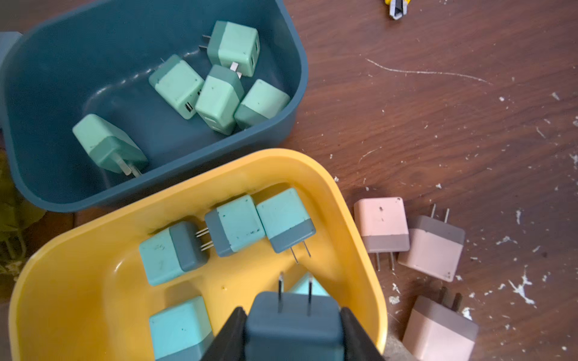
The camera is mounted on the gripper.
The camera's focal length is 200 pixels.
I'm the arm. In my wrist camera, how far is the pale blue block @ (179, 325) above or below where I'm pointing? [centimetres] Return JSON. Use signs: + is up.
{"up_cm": -7.7}
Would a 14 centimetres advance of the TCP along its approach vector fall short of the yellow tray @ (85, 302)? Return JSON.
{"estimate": false}
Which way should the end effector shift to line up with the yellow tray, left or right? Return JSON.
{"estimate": "left"}
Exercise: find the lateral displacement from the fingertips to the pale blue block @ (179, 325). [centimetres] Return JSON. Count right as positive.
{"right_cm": -9.1}
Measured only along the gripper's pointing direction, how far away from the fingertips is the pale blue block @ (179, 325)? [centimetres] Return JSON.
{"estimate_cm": 4.2}
